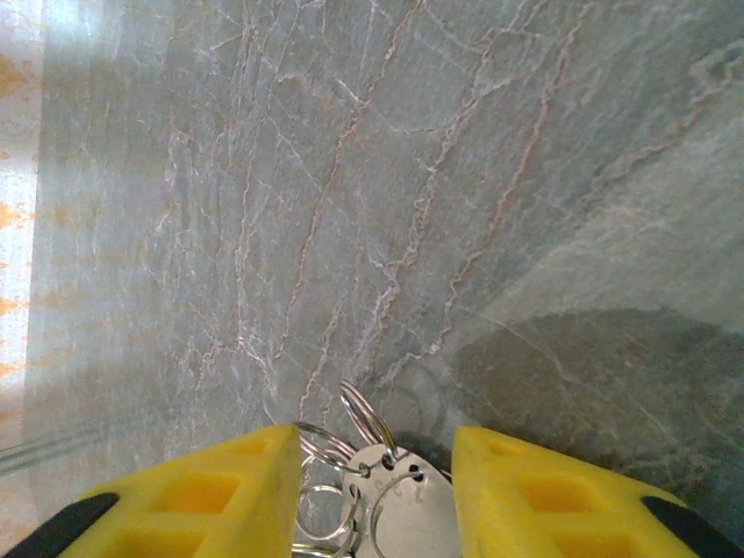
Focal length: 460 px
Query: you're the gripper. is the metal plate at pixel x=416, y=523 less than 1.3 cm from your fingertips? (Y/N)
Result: N
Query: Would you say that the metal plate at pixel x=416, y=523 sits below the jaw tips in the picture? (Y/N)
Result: Y
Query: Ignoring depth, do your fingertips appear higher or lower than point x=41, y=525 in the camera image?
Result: higher
